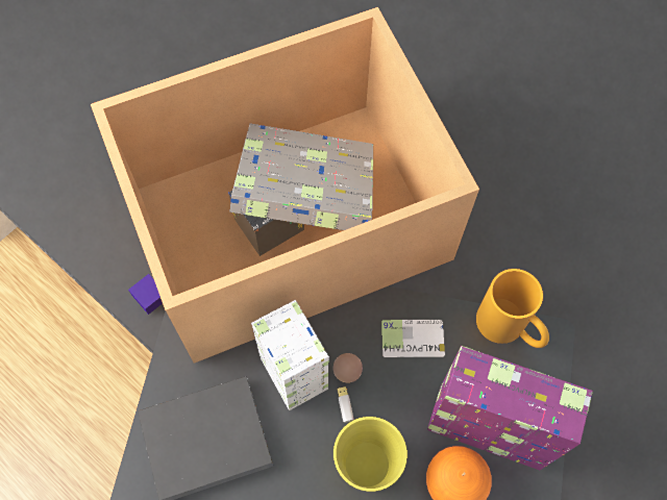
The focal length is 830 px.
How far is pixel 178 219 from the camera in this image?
4.032 feet

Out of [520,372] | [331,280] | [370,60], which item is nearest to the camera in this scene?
[520,372]

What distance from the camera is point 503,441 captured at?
102.1 cm

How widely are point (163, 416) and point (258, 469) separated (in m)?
0.144

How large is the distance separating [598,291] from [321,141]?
1.485 ft

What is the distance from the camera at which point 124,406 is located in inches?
75.41

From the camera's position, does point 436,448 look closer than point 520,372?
No

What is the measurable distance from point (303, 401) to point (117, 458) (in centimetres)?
91.3

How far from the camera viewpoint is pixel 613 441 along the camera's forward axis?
1107 millimetres

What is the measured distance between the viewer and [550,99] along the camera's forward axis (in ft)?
4.342

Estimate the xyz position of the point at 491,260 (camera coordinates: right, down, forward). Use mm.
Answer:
(230, 16, 1211)

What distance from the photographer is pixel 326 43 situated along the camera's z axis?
1120 millimetres

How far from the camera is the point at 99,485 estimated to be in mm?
1844

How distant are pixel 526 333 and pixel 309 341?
0.326 m

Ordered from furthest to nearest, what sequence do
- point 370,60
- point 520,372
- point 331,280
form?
point 370,60
point 331,280
point 520,372

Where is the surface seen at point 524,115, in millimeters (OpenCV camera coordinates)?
(302, -213, 1311)

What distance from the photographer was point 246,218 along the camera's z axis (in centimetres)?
113.3

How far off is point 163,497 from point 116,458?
0.879 meters

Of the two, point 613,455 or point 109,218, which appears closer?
point 613,455

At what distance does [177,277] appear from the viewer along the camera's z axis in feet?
3.910

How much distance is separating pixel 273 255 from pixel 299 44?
30.4 cm

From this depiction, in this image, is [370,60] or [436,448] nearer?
[436,448]

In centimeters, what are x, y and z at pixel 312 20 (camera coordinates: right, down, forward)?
(-3.6, -38.3, 138.3)
